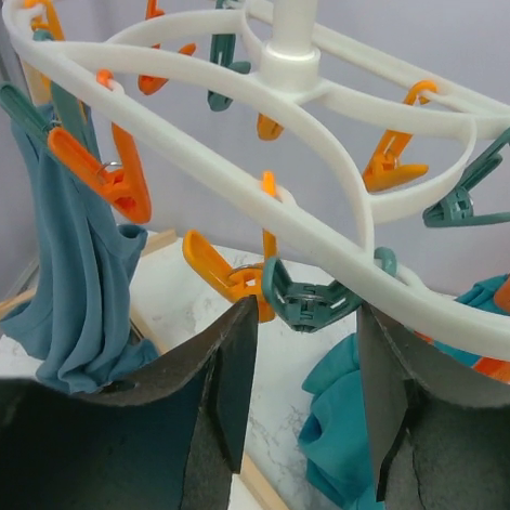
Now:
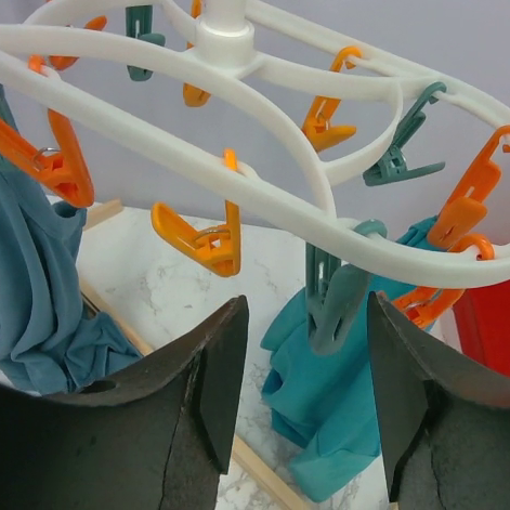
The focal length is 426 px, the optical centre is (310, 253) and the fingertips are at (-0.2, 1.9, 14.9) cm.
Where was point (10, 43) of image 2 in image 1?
[90, 60]
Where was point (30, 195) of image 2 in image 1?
[98, 210]
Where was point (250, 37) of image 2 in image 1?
[315, 63]
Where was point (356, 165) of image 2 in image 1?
[411, 202]
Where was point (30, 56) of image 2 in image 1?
[100, 70]
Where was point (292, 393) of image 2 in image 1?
[329, 443]
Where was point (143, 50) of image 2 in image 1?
[207, 70]
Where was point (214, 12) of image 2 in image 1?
[279, 35]
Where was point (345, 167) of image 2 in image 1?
[397, 203]
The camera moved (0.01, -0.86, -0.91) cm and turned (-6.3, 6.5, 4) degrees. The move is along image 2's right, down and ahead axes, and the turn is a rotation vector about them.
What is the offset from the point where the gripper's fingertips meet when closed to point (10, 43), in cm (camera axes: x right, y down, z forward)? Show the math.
Same point in image 1: (90, 60)
Lens distortion: small
Corrected for the turn = (90, 60) rotated by (6.3, -6.5, -4) degrees = (-8, 3)
Shift in y = 3 - 43 = -40 px
Pixels from centre = 3 - 253 = -250 px
Depth = (focal length * move down - pixels from centre * move ahead) / shift = (426 * (-0.86) - (-250) * (-0.91)) / (-40) = (-366.36 - 227.5) / (-40) = -593.86 / (-40) = 14.8 cm
Right of the camera ≈ -10.6 cm
Down from the camera ≈ -7.4 cm
Offset = (right, down, depth) - fingertips = (-10.6, -7.4, 14.8) - (-0.2, 1.9, 14.9) = (-10.4, -9.3, -0.1) cm
Between the fingers? no
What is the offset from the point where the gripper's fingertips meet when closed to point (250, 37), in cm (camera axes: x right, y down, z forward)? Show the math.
Same point in image 1: (315, 63)
Lens distortion: small
Corrected for the turn = (315, 63) rotated by (6.3, -6.5, -4) degrees = (249, 4)
Shift in y = 4 - 37 = -33 px
Pixels from centre = 4 - 253 = -249 px
Depth = (focal length * move down - pixels from centre * move ahead) / shift = (426 * (-0.86) - (-249) * (-0.91)) / (-33) = (-366.36 - 226.59) / (-33) = -592.95 / (-33) = 18.0 cm
Right of the camera = (x - centre x) * depth / focal length = (250 - 310) * 18.0 / 426 = -2.5 cm
Down from the camera = (y - centre y) * depth / focal length = (37 - 253) * 18.0 / 426 = -9.1 cm
Offset = (right, down, depth) - fingertips = (-2.5, -9.1, 18.0) - (-0.2, 1.9, 14.9) = (-2.3, -11.0, 3.1) cm
Between the fingers? no
